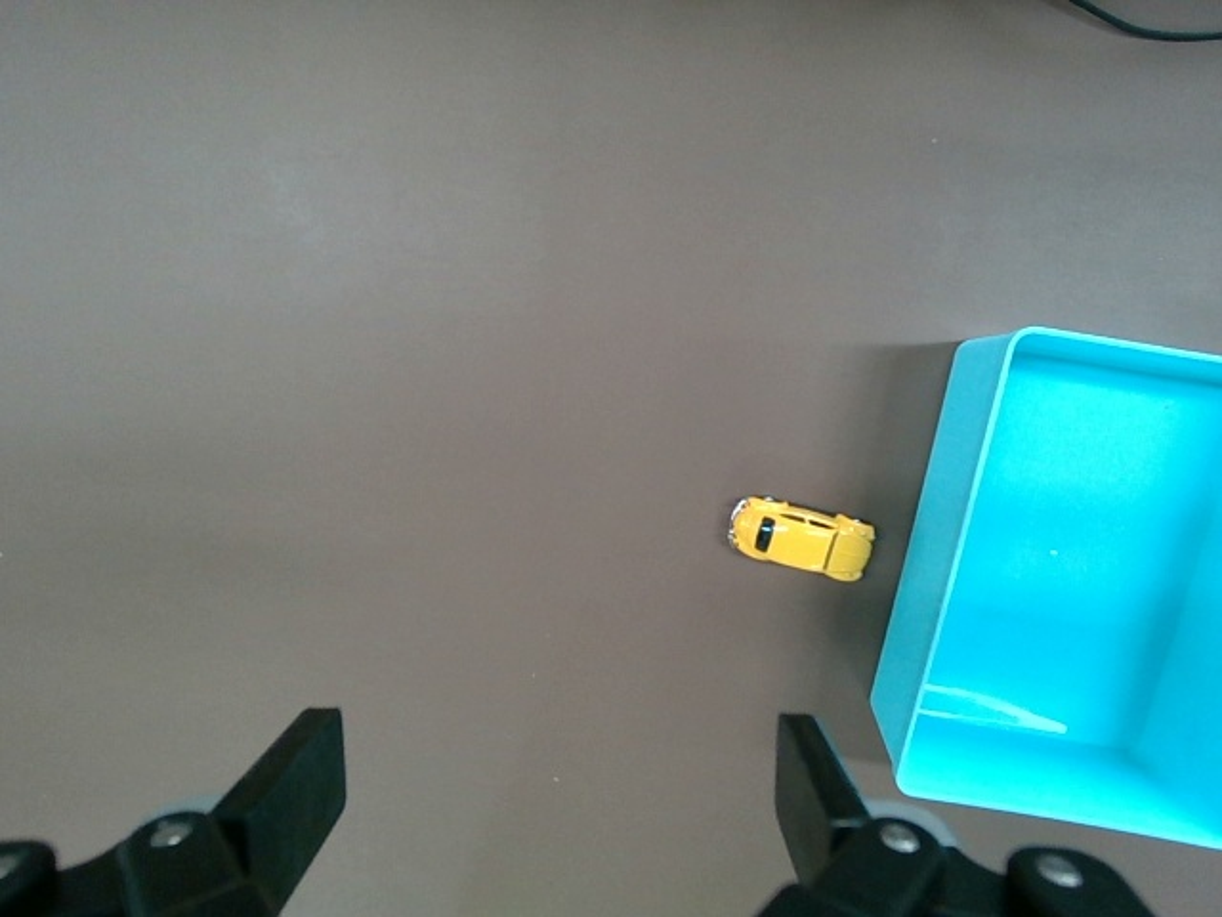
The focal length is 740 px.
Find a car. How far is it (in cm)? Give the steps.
Pixel: (800, 537)
Endpoints: (730, 519), (870, 555)
Size in pixels = √((870 − 730)² + (555 − 519)²) = 145 px
Real size ≈ 10.8 cm
Depth = focal length × real size / size in pixels = 740 × 10.8 / 145 = 55.1 cm
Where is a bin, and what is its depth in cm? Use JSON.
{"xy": [1070, 612], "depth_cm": 57.4}
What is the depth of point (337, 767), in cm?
14.7
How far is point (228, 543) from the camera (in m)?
0.596
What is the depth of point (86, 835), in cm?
65.1
